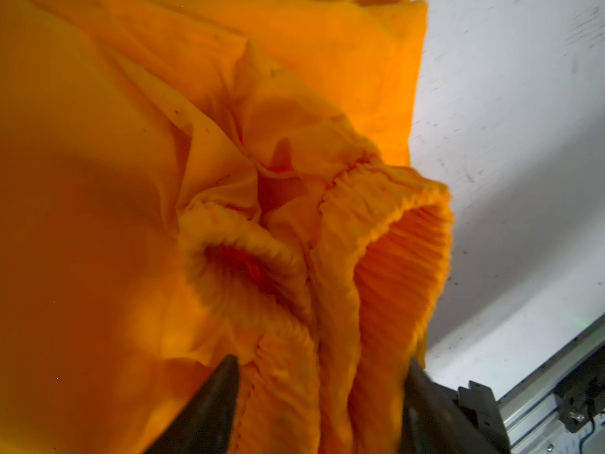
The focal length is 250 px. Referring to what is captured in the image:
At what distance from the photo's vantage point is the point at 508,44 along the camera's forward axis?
0.180 metres

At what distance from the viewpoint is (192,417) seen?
2.71 inches

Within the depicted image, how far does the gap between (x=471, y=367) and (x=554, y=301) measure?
0.367 feet

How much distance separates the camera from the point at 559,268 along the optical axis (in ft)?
0.800

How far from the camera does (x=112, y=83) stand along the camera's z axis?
124 millimetres

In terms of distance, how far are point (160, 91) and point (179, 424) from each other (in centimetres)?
12.6

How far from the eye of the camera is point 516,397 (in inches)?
10.67

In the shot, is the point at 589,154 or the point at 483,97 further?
the point at 589,154

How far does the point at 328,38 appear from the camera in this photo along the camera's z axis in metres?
0.139

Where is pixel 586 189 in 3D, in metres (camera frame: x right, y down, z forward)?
(0.273, -0.034, 0.229)

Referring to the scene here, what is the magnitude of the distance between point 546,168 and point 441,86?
13.1cm

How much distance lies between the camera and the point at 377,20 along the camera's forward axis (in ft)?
0.478

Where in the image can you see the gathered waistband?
(387,204)

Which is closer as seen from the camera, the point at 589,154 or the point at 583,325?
the point at 589,154

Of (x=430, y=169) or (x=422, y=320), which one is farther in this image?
(x=430, y=169)

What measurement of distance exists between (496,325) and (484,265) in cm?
6.6

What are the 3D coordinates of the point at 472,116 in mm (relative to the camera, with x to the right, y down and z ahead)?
(130, -79, 187)

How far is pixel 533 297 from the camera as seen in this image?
0.800 feet
